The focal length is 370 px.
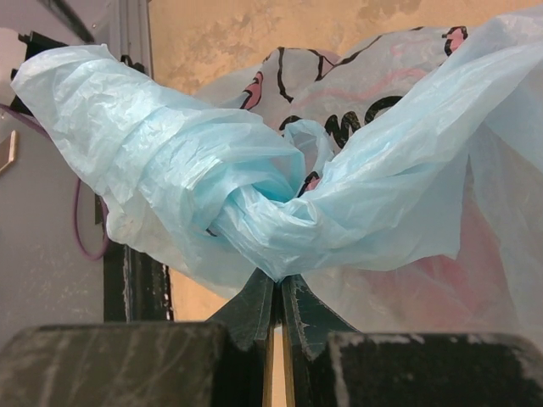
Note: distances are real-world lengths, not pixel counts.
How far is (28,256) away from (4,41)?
0.364 m

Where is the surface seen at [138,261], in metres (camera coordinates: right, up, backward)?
(-0.158, -0.069, -0.443)

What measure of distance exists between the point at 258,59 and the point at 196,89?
0.319 feet

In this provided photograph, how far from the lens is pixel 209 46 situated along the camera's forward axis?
47.1 centimetres

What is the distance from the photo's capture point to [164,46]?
0.536m

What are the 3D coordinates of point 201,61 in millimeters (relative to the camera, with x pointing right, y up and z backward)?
(-89, 181, -473)

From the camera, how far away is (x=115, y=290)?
1.482 ft

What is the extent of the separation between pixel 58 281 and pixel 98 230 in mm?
108

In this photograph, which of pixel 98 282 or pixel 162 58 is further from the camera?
pixel 162 58

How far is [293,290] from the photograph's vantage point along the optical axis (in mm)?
106

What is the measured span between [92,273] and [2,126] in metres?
0.557

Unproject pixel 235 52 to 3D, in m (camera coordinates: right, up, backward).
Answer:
(-0.042, 0.178, -0.439)

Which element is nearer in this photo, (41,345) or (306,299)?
(41,345)

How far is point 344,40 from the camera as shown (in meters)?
0.349

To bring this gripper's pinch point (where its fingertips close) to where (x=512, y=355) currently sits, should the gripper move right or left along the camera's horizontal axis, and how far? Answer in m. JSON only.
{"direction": "right", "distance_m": 0.018}

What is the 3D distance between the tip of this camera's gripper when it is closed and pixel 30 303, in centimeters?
57.5

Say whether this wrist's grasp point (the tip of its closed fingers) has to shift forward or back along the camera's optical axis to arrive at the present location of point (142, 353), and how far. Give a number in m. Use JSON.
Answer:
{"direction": "back", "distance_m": 0.116}

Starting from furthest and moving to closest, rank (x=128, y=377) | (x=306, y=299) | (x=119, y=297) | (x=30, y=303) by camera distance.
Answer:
(x=30, y=303)
(x=119, y=297)
(x=306, y=299)
(x=128, y=377)

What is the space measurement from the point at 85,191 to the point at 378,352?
1.943 feet

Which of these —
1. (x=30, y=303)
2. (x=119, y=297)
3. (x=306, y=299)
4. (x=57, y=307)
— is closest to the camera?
(x=306, y=299)

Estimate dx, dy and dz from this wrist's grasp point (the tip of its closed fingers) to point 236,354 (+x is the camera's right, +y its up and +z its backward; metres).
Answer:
(-0.007, 0.012, 0.107)

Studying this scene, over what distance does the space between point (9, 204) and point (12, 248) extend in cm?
10.0

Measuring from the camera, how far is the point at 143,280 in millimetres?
430

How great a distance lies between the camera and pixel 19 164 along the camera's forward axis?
723 mm

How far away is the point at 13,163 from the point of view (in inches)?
29.03

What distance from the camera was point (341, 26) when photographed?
355 millimetres

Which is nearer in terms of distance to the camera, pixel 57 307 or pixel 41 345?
pixel 41 345
